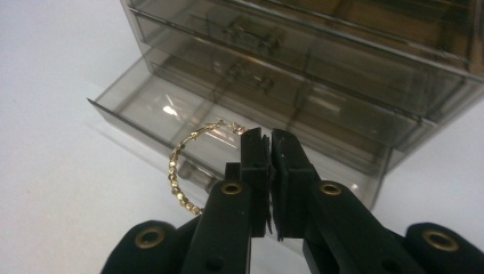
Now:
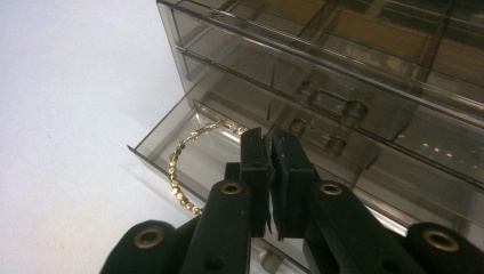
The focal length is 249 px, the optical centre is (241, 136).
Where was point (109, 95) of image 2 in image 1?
[73, 65]
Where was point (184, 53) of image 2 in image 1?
[137, 14]
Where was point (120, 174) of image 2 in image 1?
[83, 129]
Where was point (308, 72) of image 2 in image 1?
[236, 16]
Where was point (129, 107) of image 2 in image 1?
[93, 75]
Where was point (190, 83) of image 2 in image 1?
[147, 46]
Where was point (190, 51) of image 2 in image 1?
[143, 13]
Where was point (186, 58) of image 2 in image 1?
[140, 20]
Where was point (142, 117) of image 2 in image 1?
[105, 82]
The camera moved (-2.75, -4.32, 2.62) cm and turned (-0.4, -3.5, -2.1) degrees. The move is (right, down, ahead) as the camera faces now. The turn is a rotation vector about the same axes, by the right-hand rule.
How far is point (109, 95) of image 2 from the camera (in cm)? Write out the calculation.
Match in image 1: (73, 65)
Lens distortion: small
With the camera's turn undone = (73, 65) rotated by (0.4, 3.5, 2.1) degrees = (97, 60)
Shift in y = 60 - 95 = -35 px
Pixels from centre = 60 - 136 = -76 px
Depth = (focal length · move down - pixels from centre · move ahead) / shift = (249 · (-4.32) - (-76) · 2.62) / (-35) = (-1075.68 - (-199.12)) / (-35) = -876.56 / (-35) = 25.0 cm
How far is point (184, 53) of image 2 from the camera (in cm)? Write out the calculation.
Match in image 1: (137, 14)
Lens distortion: small
With the camera's turn undone = (137, 14) rotated by (0.4, 3.5, 2.1) degrees = (159, 11)
Shift in y = 11 - 53 = -42 px
Pixels from centre = 11 - 136 = -125 px
Depth = (focal length · move down - pixels from centre · move ahead) / shift = (249 · (-4.32) - (-125) · 2.62) / (-42) = (-1075.68 - (-327.5)) / (-42) = -748.18 / (-42) = 17.8 cm
